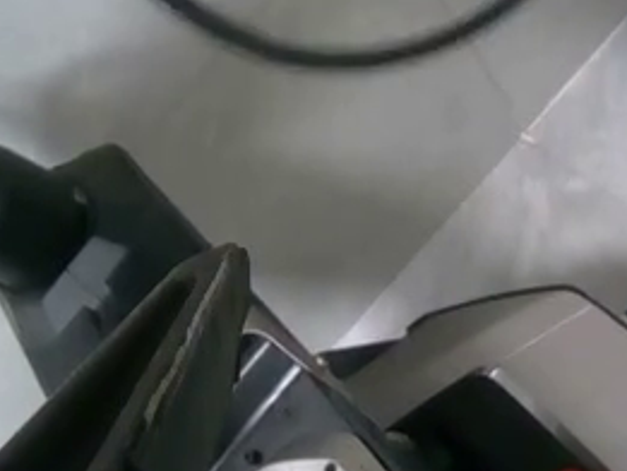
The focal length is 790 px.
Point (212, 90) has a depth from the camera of 76.3 cm.
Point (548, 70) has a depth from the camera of 93.5 cm.
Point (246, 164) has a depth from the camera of 82.0 cm.
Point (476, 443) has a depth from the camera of 58.6 cm.
